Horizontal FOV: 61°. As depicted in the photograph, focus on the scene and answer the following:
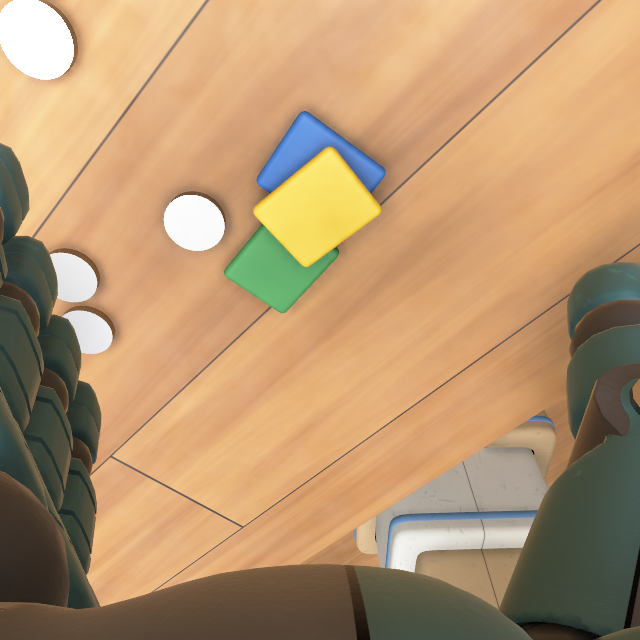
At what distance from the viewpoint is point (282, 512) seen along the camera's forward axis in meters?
0.486

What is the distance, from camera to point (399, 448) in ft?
1.454

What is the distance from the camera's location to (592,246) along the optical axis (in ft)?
1.128

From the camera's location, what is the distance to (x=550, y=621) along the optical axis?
0.077m

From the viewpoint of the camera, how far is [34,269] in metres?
0.151

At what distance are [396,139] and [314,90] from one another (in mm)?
53

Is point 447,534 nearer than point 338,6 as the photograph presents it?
No

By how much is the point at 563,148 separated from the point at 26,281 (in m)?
0.287

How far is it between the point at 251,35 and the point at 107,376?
9.94 inches

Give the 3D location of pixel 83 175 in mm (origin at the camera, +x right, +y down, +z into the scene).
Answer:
(-137, -84, 311)

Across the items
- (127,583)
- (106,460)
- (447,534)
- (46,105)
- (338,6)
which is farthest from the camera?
(447,534)

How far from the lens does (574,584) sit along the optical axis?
3.14 inches

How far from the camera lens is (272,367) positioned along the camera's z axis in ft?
1.289

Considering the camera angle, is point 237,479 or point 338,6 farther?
point 237,479

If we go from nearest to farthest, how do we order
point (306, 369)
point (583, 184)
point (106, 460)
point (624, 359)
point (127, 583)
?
1. point (624, 359)
2. point (583, 184)
3. point (306, 369)
4. point (106, 460)
5. point (127, 583)

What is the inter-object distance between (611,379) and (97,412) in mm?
165

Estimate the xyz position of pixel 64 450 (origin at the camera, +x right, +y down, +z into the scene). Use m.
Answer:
(-0.069, 0.035, 0.146)

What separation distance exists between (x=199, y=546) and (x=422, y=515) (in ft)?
1.259

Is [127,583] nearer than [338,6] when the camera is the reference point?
No

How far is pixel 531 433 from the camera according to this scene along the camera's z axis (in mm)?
876

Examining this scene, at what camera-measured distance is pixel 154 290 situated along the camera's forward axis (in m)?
0.355

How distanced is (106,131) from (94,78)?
27 mm

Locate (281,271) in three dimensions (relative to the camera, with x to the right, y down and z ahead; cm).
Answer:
(-2.4, -3.1, 34.0)
